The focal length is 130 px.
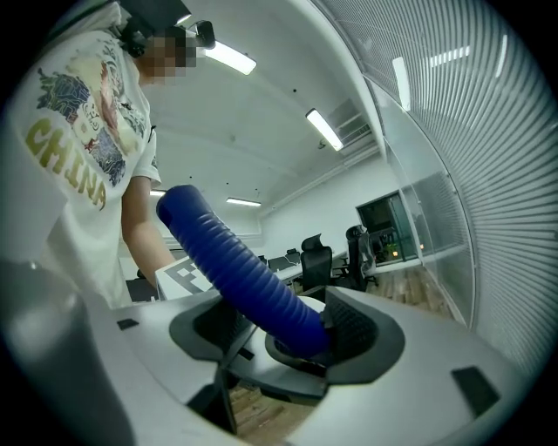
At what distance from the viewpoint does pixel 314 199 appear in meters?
4.01

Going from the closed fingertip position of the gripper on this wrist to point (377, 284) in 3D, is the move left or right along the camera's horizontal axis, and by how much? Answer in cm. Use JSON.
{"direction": "right", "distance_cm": 181.1}

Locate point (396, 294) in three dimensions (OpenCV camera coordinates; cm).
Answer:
(169.5, 106.7, 145.3)

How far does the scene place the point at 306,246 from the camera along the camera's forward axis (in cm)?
153.4

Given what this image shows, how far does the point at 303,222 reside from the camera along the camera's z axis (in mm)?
4277

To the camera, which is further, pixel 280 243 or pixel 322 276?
pixel 280 243

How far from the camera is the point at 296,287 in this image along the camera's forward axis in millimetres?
3553

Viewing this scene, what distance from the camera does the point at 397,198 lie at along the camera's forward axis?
2.63m

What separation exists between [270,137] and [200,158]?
1.72 m

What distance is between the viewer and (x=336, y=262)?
2.79 meters

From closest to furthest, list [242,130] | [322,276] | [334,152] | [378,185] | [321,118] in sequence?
[322,276], [321,118], [242,130], [378,185], [334,152]

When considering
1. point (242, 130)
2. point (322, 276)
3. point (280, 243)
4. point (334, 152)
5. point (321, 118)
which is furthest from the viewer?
point (280, 243)

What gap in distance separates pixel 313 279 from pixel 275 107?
9.612 ft

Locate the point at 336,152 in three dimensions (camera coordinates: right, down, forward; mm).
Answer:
(1497, -2004, 3273)

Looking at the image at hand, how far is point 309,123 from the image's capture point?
97.29 inches

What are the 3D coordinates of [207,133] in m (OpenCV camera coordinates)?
(-1.523, -1.815, 2.140)

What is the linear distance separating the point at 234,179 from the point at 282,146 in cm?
168.4

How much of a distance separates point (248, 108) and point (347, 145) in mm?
2294

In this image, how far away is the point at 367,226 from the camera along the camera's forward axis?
3176 mm

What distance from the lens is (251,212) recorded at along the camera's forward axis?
5.50 meters

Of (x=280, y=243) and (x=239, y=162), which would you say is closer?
(x=239, y=162)

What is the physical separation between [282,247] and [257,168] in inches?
115.17

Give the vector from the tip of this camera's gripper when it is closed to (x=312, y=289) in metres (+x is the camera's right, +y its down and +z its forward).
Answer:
(0.251, 0.487, 0.886)

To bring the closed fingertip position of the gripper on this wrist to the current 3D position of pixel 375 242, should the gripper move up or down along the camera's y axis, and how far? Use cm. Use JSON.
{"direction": "down", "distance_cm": 45.4}

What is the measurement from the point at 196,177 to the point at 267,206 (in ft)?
9.47

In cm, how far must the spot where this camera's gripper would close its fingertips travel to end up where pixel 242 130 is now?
309.7

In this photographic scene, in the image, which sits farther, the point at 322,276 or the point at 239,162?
the point at 239,162
